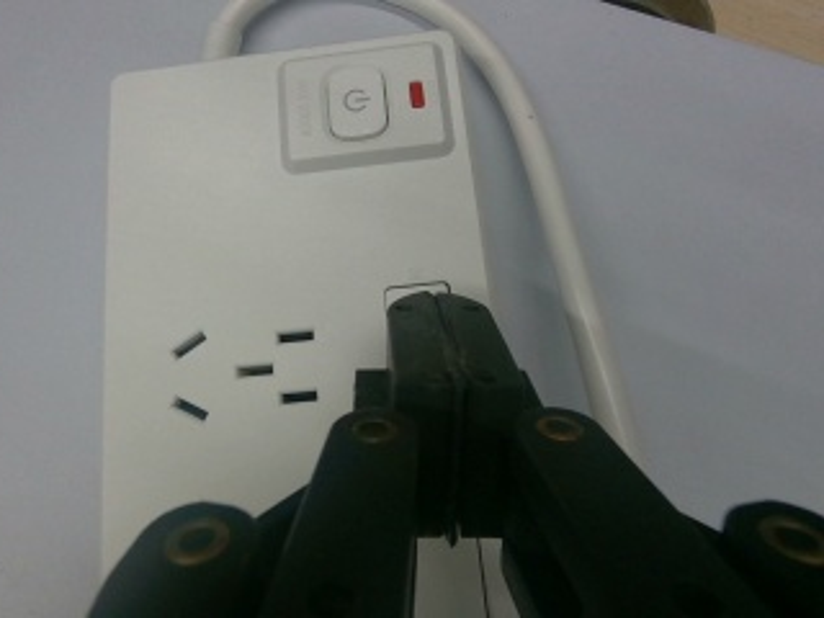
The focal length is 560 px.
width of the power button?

Around 13 millimeters

